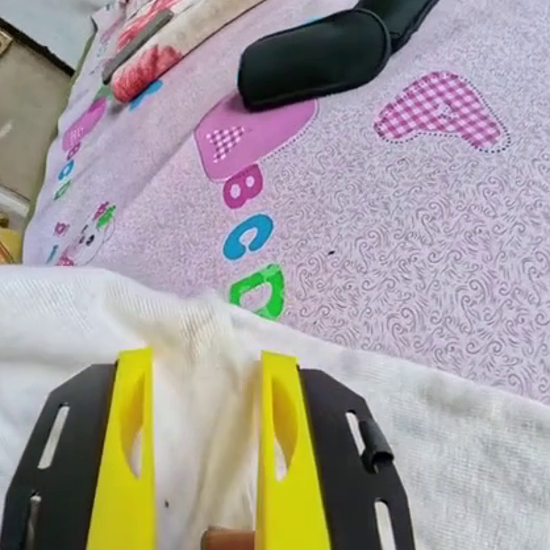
- Tell me the distance from the viewpoint to the spot at <33, 34>. Roughly is fine.
- 1.52 metres
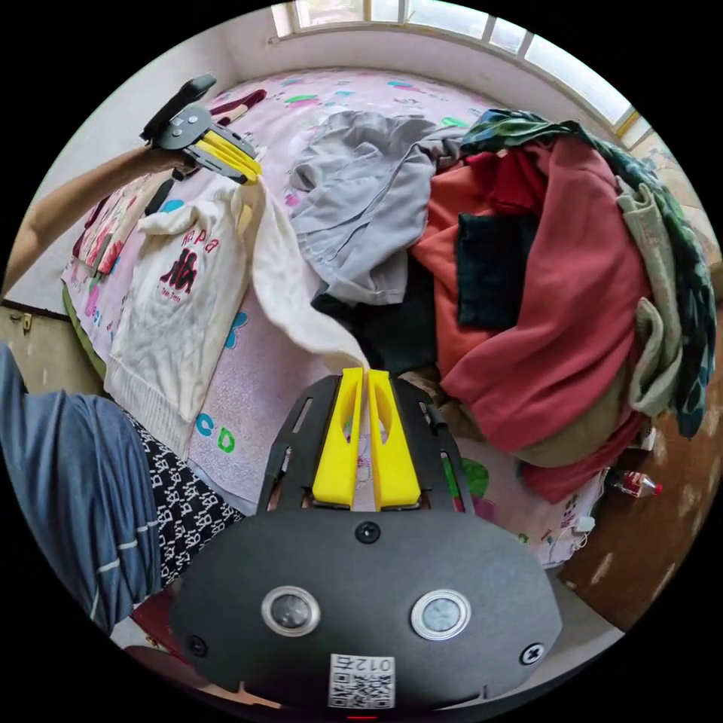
- Tell me the distance from the viewpoint to the spot at <312, 212>. Roughly is fine.
- 0.43 metres
